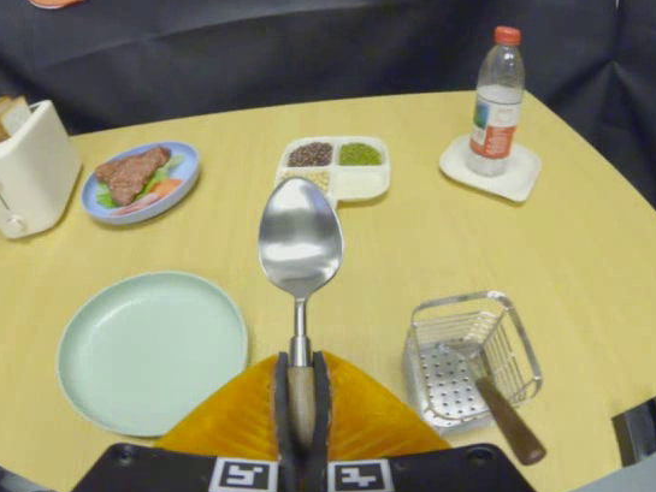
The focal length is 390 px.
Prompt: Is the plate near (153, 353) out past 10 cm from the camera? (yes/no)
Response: Yes

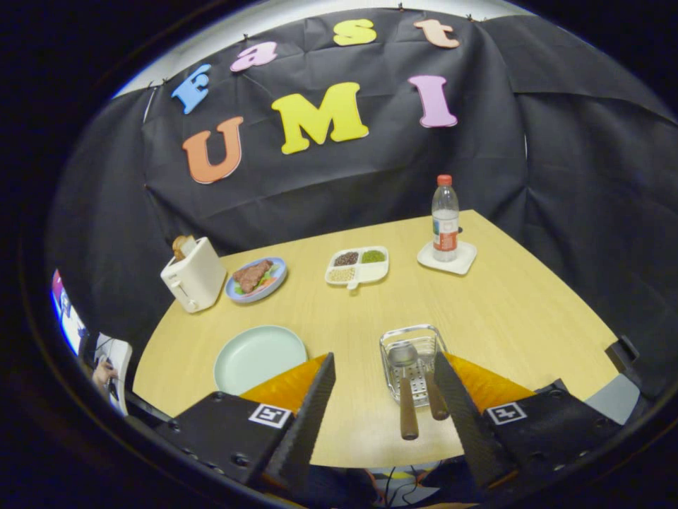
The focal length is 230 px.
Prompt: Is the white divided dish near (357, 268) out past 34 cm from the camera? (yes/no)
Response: Yes

